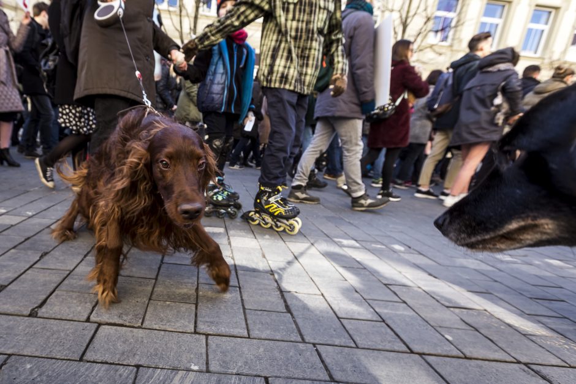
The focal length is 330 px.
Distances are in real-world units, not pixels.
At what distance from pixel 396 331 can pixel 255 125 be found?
253 inches

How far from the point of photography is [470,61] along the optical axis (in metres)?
5.81

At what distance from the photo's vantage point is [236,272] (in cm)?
227

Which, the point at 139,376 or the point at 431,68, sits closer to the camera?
the point at 139,376

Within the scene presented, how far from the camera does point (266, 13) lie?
3.27 meters

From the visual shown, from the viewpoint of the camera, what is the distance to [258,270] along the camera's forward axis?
235 centimetres

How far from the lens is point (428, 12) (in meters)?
17.1

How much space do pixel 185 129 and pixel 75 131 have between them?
8.81ft

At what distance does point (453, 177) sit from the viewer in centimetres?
671

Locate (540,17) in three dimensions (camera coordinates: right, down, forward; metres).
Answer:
(14.49, -10.01, 19.16)

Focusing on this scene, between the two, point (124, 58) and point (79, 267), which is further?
point (124, 58)

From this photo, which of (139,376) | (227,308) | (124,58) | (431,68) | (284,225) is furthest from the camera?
(431,68)

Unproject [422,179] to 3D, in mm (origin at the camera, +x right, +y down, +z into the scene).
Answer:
(2789, -254, 6926)

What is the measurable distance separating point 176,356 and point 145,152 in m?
0.92

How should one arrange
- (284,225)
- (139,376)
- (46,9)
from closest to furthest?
(139,376), (284,225), (46,9)

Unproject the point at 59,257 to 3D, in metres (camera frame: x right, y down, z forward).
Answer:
(-1.47, 0.42, 2.15)

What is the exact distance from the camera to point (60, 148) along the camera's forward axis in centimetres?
366

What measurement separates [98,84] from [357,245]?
8.62ft

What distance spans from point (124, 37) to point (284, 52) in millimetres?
1401

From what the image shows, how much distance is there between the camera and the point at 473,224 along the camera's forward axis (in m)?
1.34

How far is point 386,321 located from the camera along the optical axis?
189 centimetres

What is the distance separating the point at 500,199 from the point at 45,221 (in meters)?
3.25

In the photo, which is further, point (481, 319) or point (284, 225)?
point (284, 225)
